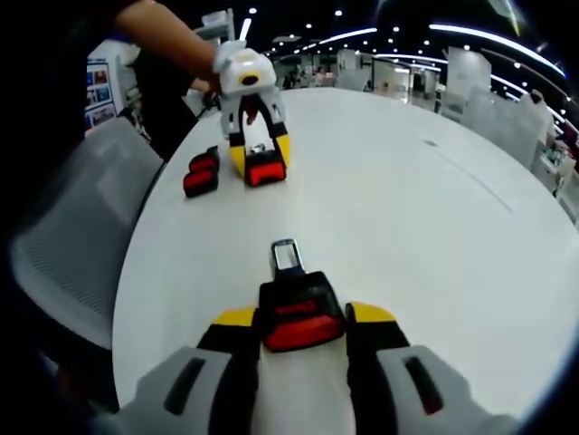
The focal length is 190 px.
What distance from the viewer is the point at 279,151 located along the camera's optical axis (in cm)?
26.0

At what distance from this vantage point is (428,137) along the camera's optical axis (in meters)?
0.387

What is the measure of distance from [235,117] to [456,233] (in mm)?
322

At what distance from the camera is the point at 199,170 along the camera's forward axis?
243mm

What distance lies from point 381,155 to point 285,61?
649.0cm

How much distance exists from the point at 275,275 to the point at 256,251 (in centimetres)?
3.5

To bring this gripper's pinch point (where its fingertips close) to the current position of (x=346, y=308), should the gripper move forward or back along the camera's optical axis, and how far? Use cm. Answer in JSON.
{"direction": "back", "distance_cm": 2.4}

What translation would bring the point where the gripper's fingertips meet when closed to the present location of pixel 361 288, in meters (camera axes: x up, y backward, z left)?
(0.011, -0.010, -0.047)

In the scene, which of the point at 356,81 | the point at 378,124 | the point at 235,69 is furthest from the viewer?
the point at 356,81

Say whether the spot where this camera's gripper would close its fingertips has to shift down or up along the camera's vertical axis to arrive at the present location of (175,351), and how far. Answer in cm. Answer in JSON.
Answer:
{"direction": "down", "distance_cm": 3.9}

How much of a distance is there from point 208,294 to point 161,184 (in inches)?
11.24

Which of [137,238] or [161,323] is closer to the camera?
[161,323]

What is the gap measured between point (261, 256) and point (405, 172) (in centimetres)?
24.2

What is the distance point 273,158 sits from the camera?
242 mm

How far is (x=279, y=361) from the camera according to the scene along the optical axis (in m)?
0.101

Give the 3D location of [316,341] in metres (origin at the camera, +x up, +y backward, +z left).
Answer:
(-0.067, -0.093, -0.011)

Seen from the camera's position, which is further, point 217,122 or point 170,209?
point 217,122

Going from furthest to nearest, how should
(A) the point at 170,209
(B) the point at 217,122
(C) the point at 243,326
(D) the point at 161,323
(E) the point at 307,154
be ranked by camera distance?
1. (B) the point at 217,122
2. (E) the point at 307,154
3. (A) the point at 170,209
4. (D) the point at 161,323
5. (C) the point at 243,326

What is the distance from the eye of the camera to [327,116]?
0.519 metres

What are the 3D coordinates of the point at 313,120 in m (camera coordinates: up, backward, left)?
(0.290, -0.486, -0.050)

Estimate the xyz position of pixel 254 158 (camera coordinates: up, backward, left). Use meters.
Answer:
(0.089, -0.250, 0.057)

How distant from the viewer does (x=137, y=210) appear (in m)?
0.253

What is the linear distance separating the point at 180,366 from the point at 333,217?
0.590 feet

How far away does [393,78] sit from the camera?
402.6cm

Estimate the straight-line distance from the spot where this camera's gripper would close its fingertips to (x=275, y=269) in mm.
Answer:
41

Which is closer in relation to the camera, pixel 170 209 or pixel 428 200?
pixel 428 200

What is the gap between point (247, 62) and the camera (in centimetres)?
16.8
